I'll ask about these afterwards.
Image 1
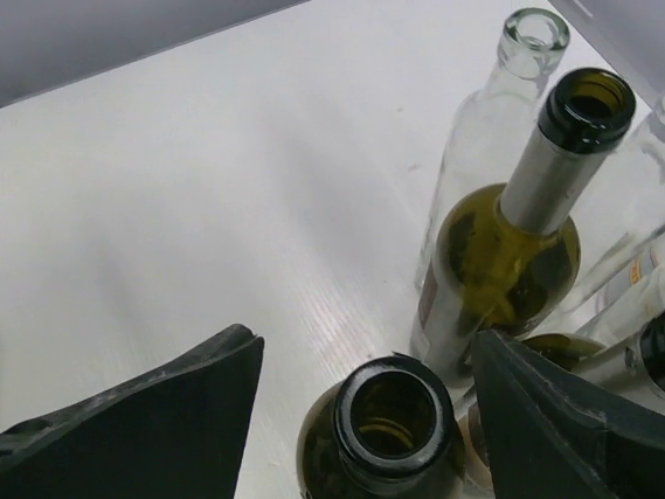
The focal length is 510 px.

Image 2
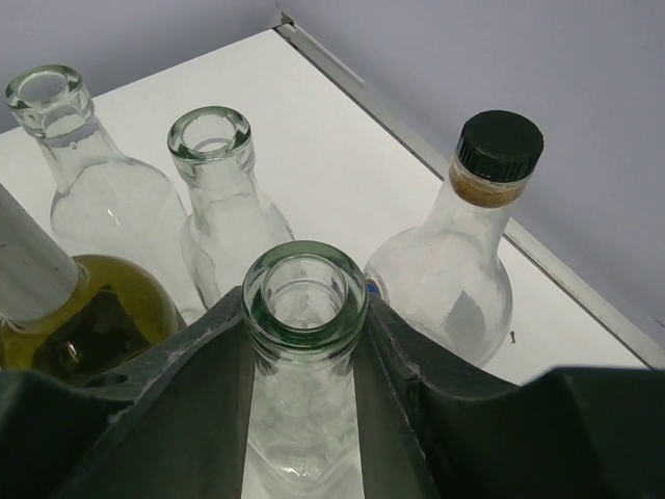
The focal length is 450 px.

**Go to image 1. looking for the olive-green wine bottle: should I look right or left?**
right

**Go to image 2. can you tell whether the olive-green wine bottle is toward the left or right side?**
left

